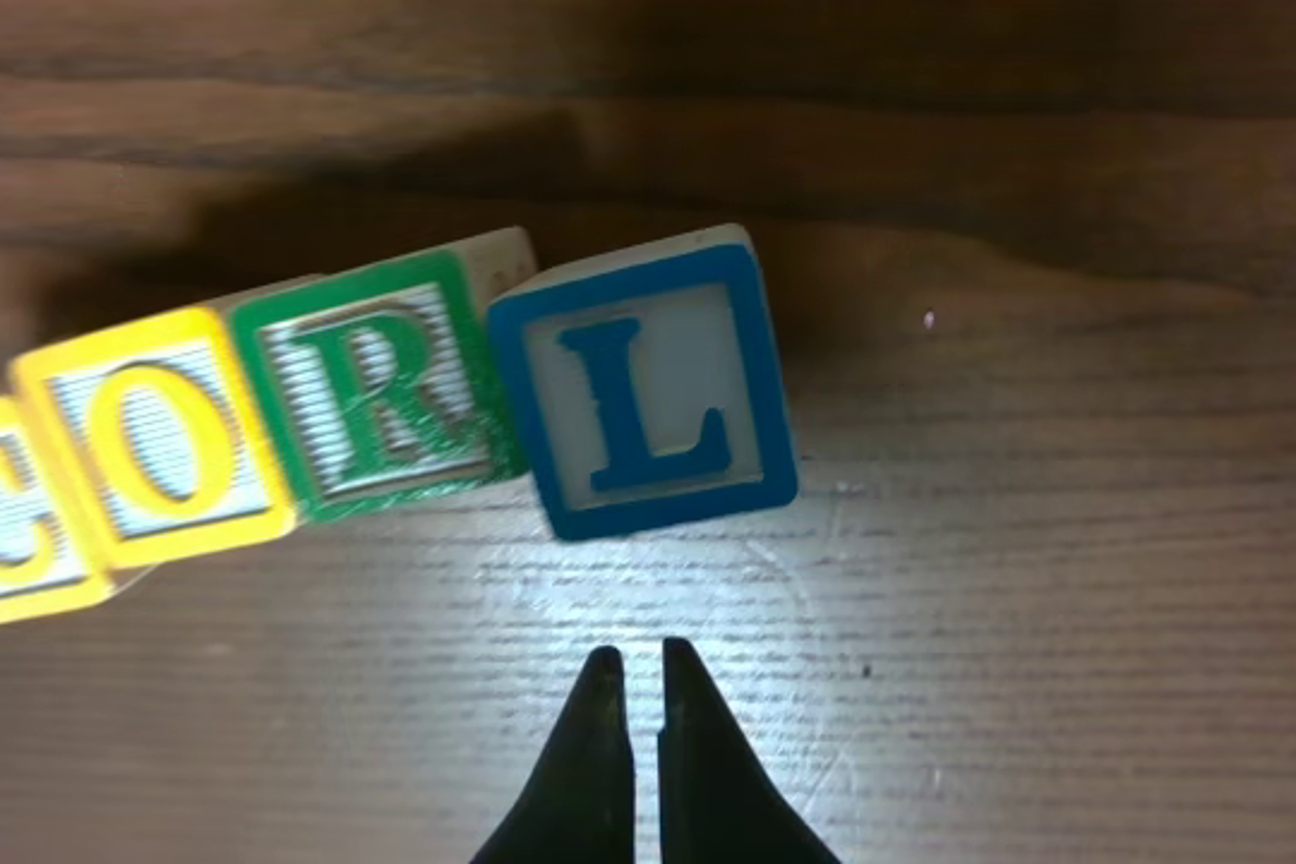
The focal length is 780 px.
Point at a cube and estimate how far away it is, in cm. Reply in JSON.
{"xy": [632, 337], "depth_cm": 8.5}
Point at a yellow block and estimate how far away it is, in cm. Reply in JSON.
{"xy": [135, 392], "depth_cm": 9.4}
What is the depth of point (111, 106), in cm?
11.3
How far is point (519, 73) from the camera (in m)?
0.105
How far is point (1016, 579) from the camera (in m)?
0.118
